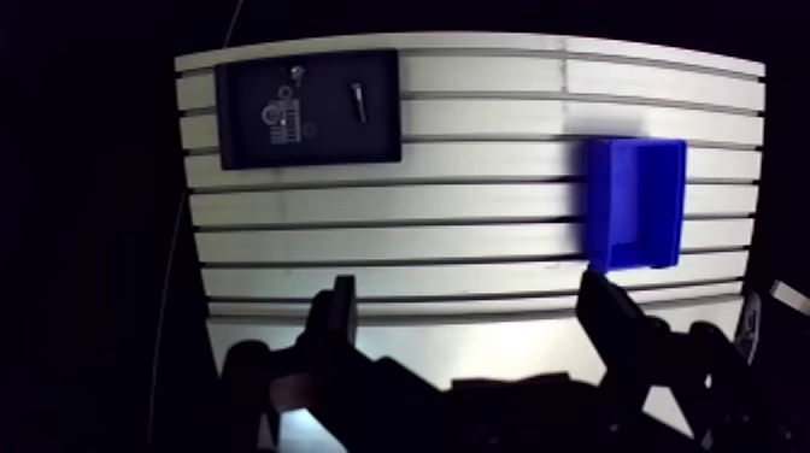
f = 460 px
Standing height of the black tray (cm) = 3.0
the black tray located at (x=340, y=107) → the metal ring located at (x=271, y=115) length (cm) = 8.1
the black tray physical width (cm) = 12.7
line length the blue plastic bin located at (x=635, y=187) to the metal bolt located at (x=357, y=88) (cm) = 36.2
